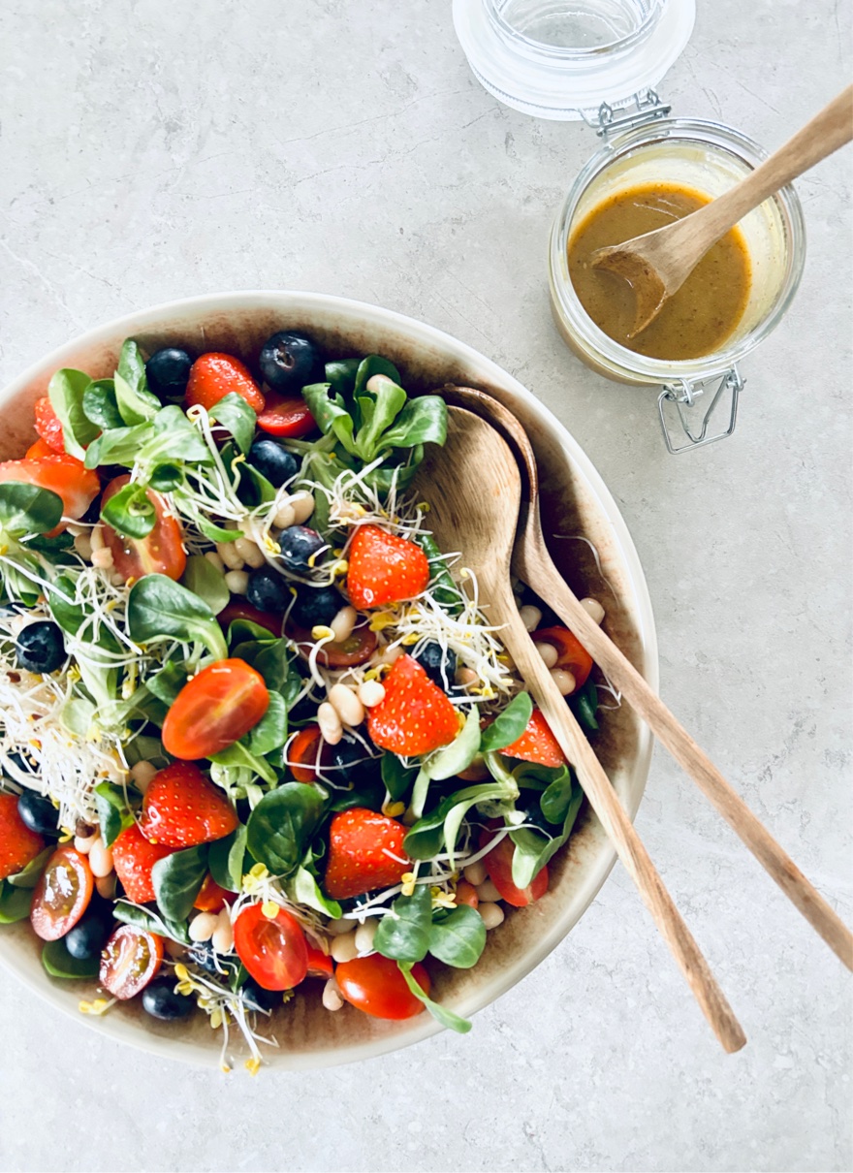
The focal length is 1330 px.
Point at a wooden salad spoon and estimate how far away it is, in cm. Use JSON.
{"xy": [489, 552], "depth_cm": 45.5}
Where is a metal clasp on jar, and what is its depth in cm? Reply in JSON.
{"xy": [698, 411], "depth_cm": 53.1}
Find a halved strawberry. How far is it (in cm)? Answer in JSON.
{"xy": [185, 808], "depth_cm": 43.3}
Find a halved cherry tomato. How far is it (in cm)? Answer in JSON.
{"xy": [146, 547], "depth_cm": 43.3}
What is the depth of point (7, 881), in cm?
46.7
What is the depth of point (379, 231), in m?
0.529
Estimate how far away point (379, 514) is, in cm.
45.5
